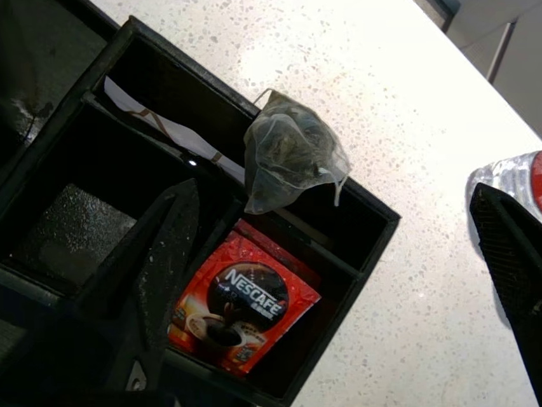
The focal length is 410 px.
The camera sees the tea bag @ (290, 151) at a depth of 168 mm.
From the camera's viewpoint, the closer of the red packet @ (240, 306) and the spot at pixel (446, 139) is the red packet @ (240, 306).
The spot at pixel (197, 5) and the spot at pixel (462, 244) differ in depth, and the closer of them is the spot at pixel (197, 5).
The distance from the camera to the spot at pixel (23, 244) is 221 mm.
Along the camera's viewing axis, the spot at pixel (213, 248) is 225 mm out.
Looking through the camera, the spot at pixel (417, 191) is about 336 mm away.
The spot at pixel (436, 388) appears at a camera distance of 321 mm.
